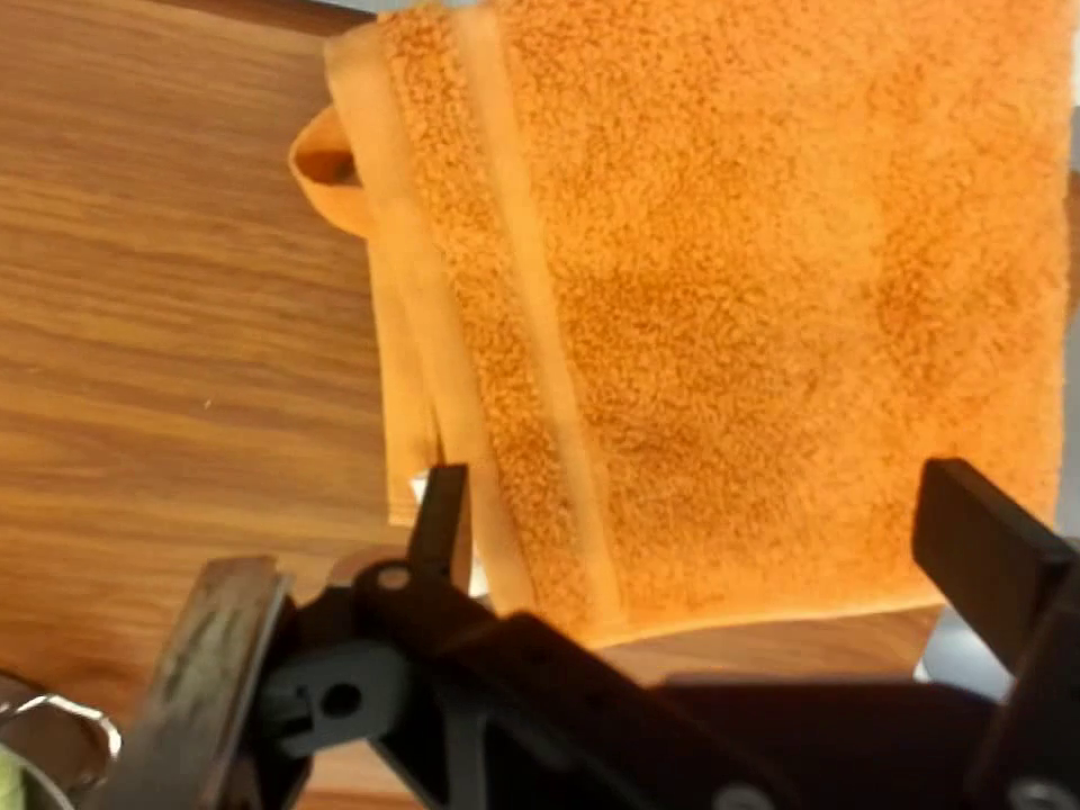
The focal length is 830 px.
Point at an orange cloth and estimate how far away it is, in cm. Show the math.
Location: (786, 339)
Edges: (377, 324), (1064, 324)
Size in pixels = 1064 - 377 = 687 px
True size ≈ 15.8 cm
Depth = focal length × true size / size in pixels = 830 × 15.8 / 687 = 19.1 cm
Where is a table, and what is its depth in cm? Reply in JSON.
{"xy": [110, 281], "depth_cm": 22.0}
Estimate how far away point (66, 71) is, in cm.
19.8
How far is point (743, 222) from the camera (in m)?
0.185
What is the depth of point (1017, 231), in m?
0.187
